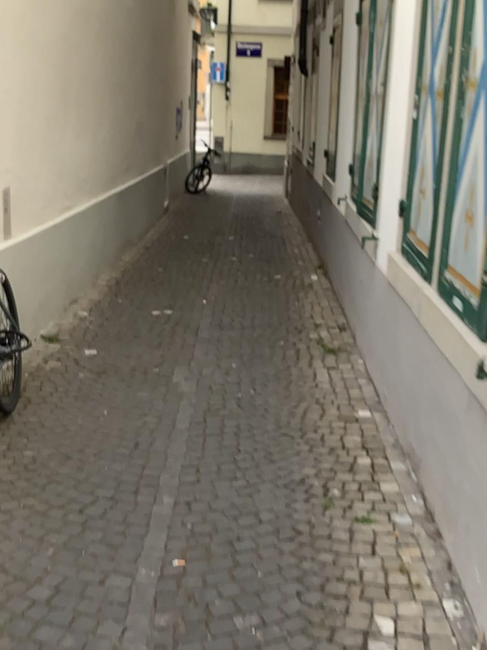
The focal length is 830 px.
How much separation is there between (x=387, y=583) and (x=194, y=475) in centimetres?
110

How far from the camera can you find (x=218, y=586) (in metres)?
2.67

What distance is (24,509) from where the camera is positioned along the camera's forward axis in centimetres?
308

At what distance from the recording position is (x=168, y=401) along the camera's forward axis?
4.40 meters

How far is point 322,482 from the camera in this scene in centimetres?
344

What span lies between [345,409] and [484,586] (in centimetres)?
198

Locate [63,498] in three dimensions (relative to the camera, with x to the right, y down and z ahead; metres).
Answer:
(-0.69, 0.67, 3.21)

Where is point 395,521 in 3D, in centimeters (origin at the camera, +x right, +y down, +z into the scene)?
(56, 73, 306)

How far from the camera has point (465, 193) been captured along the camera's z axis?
2.84 m

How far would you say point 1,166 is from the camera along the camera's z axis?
177 inches

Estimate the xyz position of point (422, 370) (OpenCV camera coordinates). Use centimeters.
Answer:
(73, 19, 336)

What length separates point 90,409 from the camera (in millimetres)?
4194

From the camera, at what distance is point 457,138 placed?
118 inches

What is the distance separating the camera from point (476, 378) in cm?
251
